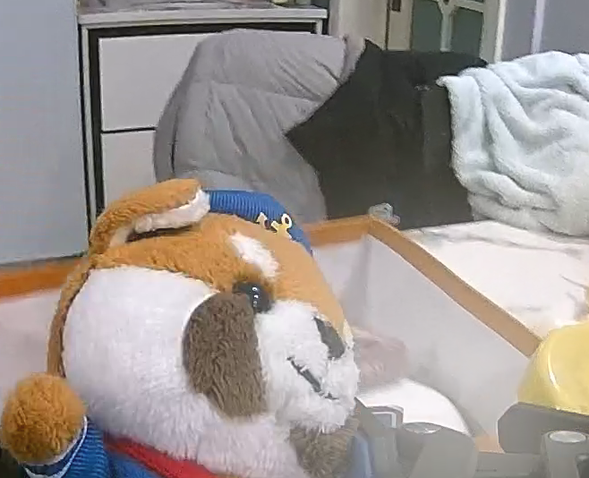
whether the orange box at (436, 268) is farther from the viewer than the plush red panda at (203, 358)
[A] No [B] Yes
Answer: B
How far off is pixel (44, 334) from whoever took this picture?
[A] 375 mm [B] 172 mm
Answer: A
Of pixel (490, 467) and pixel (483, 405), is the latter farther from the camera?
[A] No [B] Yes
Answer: B
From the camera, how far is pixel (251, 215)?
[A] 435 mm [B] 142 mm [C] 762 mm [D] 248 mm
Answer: B
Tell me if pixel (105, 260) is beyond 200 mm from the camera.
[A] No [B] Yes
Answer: A
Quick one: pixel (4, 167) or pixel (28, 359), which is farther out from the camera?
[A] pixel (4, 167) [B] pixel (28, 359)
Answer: A
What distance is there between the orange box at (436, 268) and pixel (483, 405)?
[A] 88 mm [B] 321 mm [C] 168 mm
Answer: A
